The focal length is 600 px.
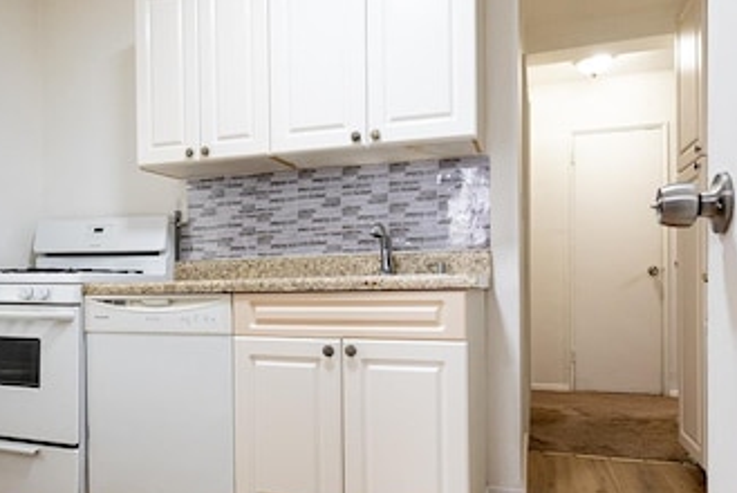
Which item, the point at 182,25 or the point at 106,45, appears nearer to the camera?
the point at 182,25

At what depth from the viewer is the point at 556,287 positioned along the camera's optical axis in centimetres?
519

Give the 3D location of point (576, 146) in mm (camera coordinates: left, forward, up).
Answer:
(-1677, 5220, 805)

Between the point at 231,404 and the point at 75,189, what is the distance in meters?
1.69

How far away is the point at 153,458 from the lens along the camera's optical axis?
6.68 ft

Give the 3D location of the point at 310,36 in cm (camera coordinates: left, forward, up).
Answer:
(23, 228, 78)

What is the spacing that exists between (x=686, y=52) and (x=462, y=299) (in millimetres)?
2026

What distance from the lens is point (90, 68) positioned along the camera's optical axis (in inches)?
118

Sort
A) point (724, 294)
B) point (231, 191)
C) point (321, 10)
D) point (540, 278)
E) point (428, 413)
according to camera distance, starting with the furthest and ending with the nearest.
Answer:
1. point (540, 278)
2. point (231, 191)
3. point (321, 10)
4. point (428, 413)
5. point (724, 294)

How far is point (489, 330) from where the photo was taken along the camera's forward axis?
7.71 feet

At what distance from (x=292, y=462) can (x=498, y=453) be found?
0.89 metres

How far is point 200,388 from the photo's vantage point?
1998 mm

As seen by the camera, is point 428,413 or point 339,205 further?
point 339,205

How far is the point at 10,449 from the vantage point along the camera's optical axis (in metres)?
2.11

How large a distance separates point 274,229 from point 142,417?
3.29 feet

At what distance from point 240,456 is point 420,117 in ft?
4.35

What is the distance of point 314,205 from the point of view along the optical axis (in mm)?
2638

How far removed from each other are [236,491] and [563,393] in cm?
368

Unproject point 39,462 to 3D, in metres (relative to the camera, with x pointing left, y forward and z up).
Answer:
(1.25, 2.12, -0.82)

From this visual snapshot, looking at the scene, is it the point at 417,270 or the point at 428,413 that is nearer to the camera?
the point at 428,413

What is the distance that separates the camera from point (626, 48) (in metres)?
3.94

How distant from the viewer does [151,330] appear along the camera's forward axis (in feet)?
6.78

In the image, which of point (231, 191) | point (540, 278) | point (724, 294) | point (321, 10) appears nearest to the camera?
point (724, 294)
